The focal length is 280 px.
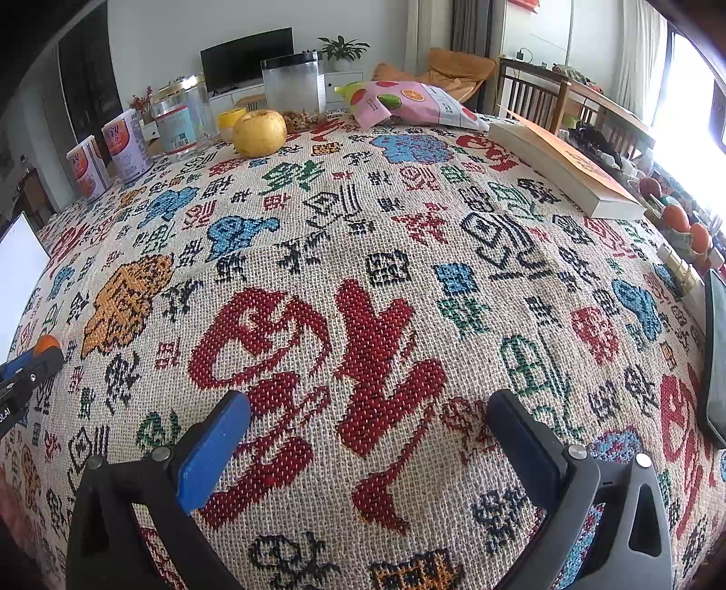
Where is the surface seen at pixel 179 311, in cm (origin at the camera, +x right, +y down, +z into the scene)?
(-11.1, -0.1, 13.8)

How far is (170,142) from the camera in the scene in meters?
0.275

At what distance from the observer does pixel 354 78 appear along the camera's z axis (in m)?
1.874

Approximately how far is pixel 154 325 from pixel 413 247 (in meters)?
0.163

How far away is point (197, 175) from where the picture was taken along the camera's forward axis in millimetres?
255

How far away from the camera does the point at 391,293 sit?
0.474 feet

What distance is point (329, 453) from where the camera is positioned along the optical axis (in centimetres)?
9.9

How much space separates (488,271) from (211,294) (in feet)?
0.532

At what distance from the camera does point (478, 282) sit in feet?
0.491

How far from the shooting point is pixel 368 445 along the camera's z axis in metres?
0.100

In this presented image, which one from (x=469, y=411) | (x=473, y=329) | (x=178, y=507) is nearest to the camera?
(x=178, y=507)

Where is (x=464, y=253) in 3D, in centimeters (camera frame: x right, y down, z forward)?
(5.9, -3.6, 15.9)

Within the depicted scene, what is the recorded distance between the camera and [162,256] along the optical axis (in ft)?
0.560

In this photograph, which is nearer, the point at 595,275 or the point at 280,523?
the point at 280,523

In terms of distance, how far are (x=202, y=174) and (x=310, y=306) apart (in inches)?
10.07

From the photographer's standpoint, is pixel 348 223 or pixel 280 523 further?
pixel 348 223

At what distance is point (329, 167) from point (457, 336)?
19.9 cm
